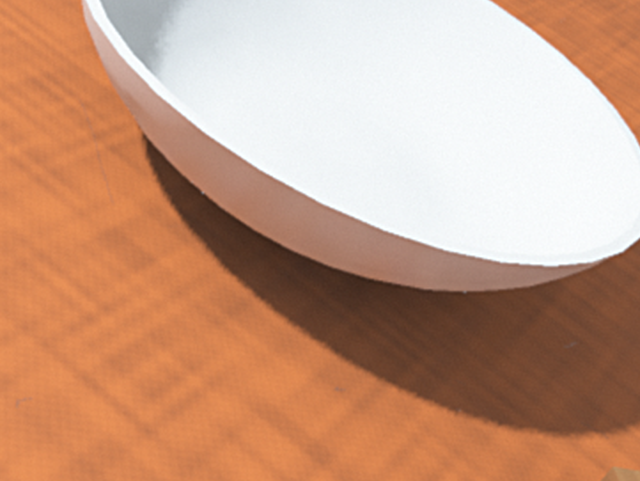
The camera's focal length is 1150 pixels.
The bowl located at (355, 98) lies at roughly 33.2 cm from the camera.
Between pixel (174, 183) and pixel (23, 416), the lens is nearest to pixel (23, 416).
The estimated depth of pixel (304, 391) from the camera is 23.0 cm.
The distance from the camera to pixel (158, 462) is 20.0 cm.
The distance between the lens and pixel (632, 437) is 26.5 cm.
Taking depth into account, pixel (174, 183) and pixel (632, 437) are 12.1 cm apart.
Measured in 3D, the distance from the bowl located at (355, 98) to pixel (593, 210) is 7.8 cm.
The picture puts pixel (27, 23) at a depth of 29.7 cm.
